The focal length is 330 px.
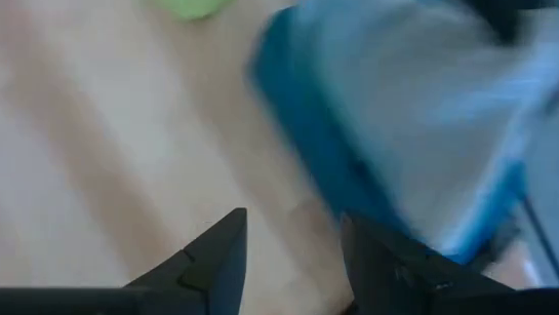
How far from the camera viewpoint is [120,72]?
250 millimetres

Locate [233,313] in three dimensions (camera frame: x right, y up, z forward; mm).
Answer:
(-11, -38, 80)

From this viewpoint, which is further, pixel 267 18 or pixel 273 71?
pixel 267 18

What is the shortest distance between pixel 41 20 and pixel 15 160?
0.103 m

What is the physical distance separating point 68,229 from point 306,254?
191 mm

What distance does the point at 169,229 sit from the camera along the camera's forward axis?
25.1cm

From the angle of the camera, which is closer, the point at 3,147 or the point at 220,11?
the point at 3,147

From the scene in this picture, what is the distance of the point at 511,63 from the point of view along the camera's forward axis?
180 mm

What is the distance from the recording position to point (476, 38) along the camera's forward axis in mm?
172

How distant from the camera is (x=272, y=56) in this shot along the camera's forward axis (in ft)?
0.839

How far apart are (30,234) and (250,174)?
6.44 inches

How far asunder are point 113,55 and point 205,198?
0.430 ft

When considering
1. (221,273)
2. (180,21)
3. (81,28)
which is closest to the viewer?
(221,273)

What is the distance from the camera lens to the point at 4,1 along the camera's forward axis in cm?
22.2

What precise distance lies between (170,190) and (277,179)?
93 mm

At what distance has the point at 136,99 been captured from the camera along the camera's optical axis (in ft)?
0.830

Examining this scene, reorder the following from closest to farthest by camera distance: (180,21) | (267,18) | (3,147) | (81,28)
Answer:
(3,147), (81,28), (180,21), (267,18)

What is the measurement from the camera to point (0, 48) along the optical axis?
0.712 ft

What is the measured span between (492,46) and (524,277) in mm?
388

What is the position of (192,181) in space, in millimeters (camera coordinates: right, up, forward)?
(-70, -19, 263)

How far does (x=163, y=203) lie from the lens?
251 millimetres

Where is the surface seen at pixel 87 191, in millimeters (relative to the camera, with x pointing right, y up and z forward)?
(-136, -24, 229)
